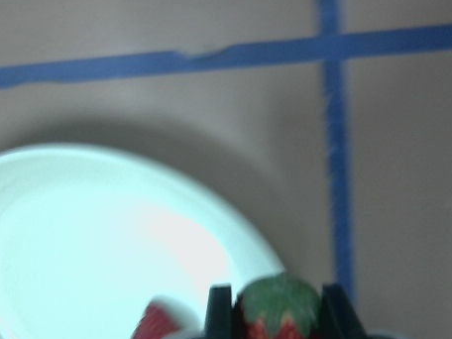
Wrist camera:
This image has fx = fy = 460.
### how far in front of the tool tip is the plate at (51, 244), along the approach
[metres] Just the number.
0.077

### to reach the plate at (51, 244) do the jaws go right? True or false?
false

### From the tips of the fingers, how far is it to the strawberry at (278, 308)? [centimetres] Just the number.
2.4

